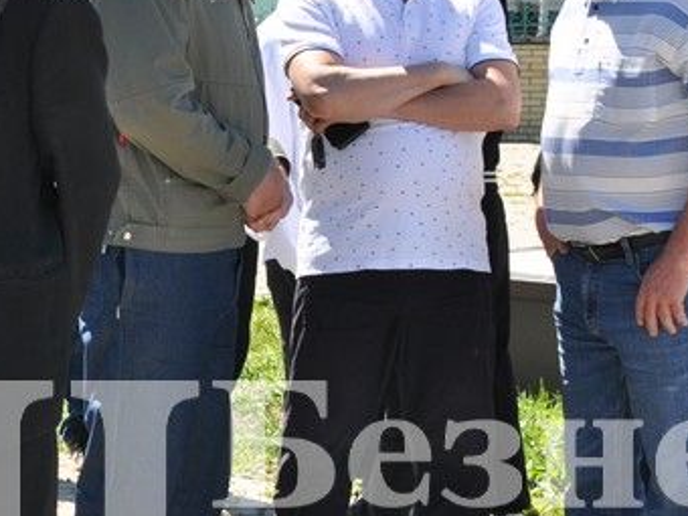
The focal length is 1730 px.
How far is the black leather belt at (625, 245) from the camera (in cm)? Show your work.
Endpoints: (566, 253), (668, 238)
True span ≈ 26.6 cm
Apparent span = √((668 − 566)² + (253 − 238)²) = 103 px
Depth = focal length × true span ÷ apparent span = 1730 × 26.6 ÷ 103 = 446.8 cm
